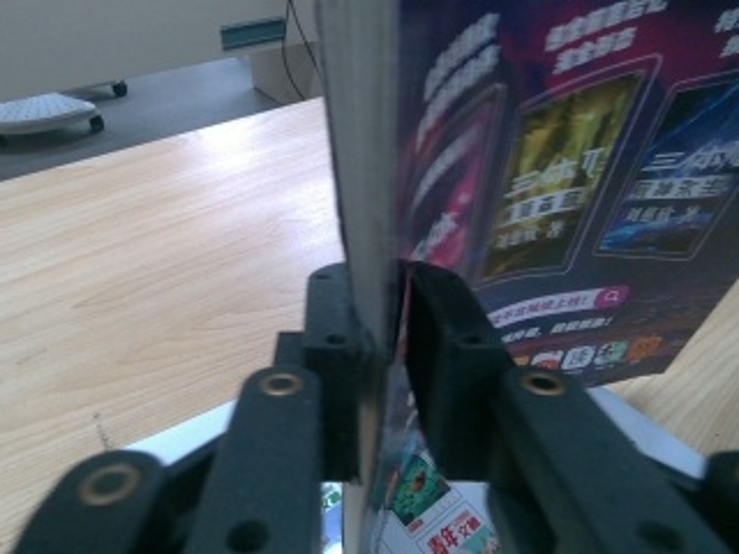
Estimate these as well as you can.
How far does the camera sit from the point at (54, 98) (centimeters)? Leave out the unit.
162.9
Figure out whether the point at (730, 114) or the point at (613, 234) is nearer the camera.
point at (730, 114)
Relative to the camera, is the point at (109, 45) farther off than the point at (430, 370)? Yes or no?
Yes
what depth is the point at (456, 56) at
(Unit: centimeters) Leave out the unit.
8.5
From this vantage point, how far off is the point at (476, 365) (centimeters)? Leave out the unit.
7.5
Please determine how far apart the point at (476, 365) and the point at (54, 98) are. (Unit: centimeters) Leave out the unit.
200.5
